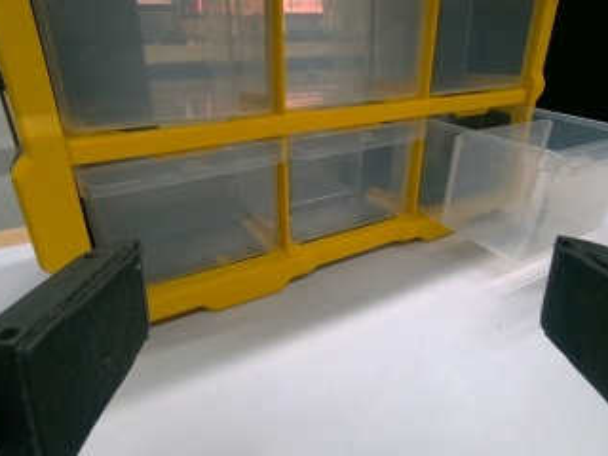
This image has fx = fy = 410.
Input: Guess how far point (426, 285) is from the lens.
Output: 29.9cm
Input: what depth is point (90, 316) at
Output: 6.9cm
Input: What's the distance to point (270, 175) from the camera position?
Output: 26.7cm
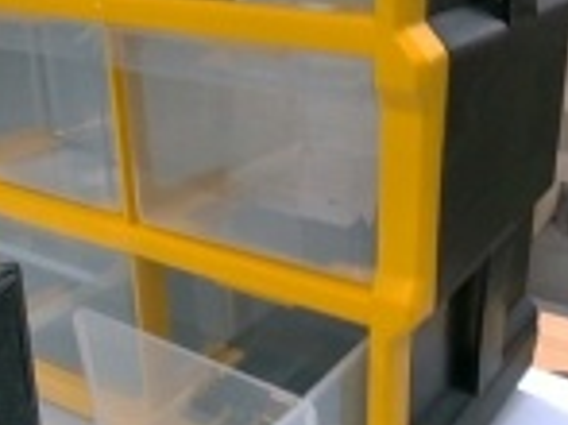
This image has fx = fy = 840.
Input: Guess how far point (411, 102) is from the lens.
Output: 25.0cm
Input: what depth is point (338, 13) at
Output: 26.1cm
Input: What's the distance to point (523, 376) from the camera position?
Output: 41.6cm
